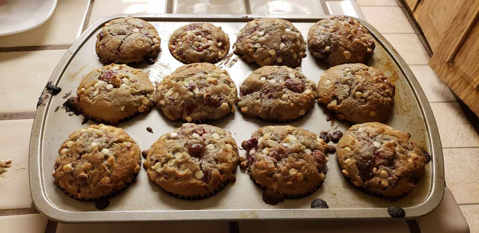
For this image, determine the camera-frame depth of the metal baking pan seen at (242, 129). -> Approx. 41.8 centimeters.
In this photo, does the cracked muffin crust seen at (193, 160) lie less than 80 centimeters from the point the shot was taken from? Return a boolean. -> True
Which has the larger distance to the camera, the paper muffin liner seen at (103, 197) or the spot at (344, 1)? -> The spot at (344, 1).
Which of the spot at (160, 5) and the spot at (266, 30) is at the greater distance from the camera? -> The spot at (160, 5).
